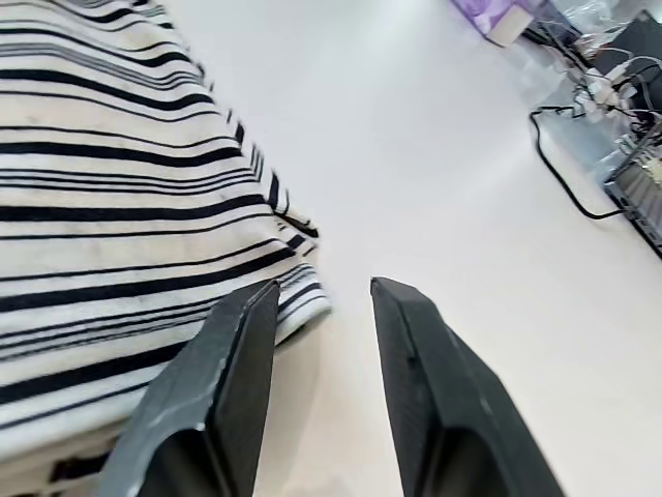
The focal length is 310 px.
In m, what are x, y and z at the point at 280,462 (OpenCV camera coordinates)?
(-0.015, 0.061, 0.098)

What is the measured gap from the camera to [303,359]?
0.381ft

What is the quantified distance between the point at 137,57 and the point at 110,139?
0.062 metres

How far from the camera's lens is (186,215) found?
4.65 inches

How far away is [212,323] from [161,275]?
41 mm

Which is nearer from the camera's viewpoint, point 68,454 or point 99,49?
point 68,454

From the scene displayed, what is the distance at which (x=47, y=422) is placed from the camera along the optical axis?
0.231ft

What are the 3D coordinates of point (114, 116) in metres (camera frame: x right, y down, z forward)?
(-0.085, -0.059, 0.124)

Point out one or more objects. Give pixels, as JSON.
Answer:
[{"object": "black cable", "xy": [560, 178]}]

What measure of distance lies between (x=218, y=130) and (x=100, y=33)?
7.1 cm

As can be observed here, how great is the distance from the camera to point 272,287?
9.7 cm

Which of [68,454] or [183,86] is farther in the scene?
[183,86]

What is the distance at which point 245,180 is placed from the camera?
13.8cm

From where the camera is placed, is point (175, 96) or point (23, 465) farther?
point (175, 96)

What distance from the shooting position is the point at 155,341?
0.293 ft

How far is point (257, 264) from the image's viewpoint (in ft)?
0.394

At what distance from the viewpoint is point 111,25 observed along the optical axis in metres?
0.151
